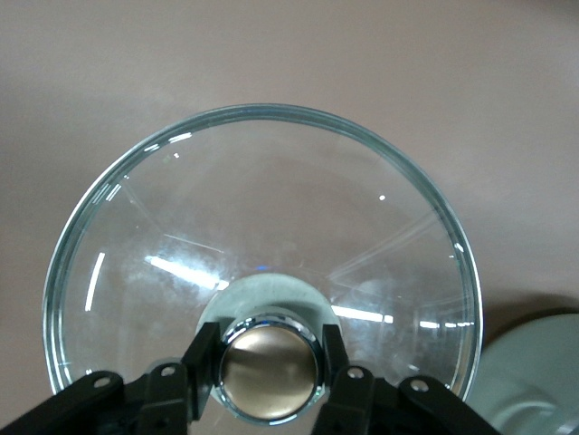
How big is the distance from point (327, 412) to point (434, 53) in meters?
0.37

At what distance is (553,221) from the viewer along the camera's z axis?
0.38 m

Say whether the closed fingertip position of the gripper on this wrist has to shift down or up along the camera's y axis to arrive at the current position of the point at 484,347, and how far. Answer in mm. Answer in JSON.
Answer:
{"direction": "down", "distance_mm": 85}

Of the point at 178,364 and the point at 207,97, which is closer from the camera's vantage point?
the point at 178,364

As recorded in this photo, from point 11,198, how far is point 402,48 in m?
0.45

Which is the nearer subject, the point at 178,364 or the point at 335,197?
the point at 178,364

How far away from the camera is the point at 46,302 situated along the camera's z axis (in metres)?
0.18

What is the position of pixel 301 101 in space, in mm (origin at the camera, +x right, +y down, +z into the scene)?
(10, -125, 364)

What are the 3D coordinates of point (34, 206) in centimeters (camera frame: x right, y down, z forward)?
(-28.6, -1.7, 38.6)

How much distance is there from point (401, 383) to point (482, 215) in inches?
12.83

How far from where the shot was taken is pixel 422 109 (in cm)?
36.3

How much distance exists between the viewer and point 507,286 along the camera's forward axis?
393 mm

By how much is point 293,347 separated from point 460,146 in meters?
0.32

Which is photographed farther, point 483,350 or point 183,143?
point 483,350

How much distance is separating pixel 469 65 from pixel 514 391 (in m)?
0.32

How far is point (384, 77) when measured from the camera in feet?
1.17

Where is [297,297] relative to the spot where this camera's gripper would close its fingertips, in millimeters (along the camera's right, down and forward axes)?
(13, -24, 10)

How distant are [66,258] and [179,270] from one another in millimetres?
76

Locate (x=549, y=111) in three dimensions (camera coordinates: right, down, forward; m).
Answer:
(0.267, -0.114, 0.361)

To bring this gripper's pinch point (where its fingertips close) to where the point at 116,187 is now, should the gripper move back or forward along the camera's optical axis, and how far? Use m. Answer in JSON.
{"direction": "forward", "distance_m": 0.036}

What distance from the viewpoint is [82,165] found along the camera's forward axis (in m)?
0.38

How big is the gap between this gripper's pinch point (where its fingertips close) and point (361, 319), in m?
0.11

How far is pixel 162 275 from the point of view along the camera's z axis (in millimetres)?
242

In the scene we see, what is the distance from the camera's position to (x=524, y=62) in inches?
13.91

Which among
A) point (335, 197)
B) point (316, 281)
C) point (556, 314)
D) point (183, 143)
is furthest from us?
point (556, 314)

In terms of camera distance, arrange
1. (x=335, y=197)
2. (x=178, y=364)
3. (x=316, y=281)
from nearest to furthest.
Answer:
(x=178, y=364)
(x=316, y=281)
(x=335, y=197)

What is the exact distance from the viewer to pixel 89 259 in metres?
0.22
